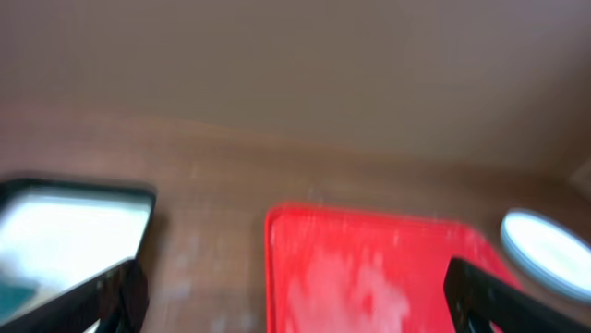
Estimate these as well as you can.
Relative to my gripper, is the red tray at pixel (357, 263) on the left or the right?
Right.
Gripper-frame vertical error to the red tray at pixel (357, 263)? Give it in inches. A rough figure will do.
10 in down.
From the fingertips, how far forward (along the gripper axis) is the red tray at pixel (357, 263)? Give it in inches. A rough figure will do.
10 in.
